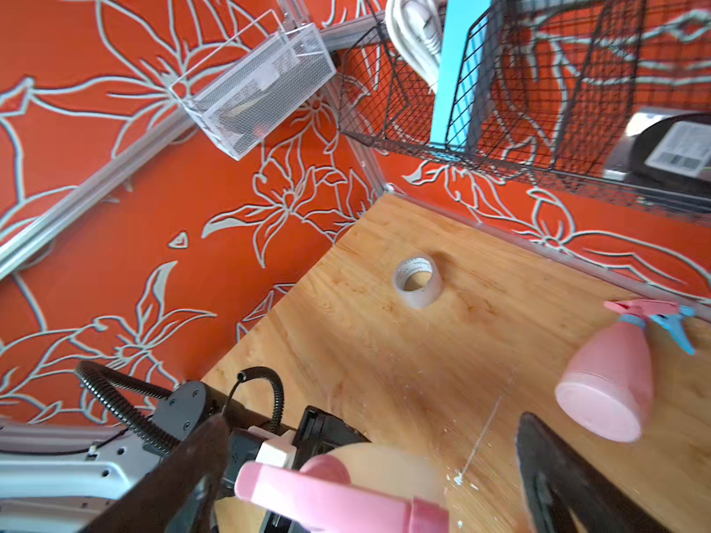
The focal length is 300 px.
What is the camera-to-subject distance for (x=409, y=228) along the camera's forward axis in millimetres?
739

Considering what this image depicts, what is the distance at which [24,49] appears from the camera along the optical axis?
18.48 inches

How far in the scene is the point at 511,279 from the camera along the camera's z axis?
0.53m

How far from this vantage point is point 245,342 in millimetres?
780

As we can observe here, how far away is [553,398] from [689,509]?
144mm

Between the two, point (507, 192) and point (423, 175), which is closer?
point (507, 192)

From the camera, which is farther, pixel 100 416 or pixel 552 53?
pixel 100 416

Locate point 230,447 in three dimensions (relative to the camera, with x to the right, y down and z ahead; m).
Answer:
(-0.093, 0.126, 0.232)

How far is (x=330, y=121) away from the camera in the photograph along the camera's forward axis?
0.77m

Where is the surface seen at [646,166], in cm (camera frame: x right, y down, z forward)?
(22.3, -7.1, 21.3)

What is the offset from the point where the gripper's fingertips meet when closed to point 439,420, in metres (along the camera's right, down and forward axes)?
(0.124, 0.172, 0.361)

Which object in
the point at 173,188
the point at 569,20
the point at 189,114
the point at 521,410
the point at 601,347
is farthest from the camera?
the point at 173,188

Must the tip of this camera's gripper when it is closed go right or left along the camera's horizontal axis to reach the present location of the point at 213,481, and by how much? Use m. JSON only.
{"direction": "left", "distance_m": 0.048}

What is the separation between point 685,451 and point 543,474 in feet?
1.37

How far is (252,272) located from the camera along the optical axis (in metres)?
0.81

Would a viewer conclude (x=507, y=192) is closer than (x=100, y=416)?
Yes

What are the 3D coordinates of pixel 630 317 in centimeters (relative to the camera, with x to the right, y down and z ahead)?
(37.3, 6.4, 38.4)

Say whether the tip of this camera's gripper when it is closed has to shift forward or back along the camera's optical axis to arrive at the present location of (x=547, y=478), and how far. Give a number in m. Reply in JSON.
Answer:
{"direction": "back", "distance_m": 0.017}

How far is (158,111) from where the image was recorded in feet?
1.90

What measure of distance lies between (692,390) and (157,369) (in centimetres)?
99.2

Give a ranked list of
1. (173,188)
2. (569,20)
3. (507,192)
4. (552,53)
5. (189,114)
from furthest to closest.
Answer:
(173,188) > (189,114) > (507,192) > (552,53) > (569,20)

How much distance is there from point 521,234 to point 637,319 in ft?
0.79

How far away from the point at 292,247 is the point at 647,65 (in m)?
0.74

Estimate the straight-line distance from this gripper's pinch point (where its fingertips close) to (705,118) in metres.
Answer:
0.33

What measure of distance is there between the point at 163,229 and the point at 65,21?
335mm

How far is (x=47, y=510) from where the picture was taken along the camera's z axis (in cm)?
39.7

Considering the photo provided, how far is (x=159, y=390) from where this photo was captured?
34.8 centimetres
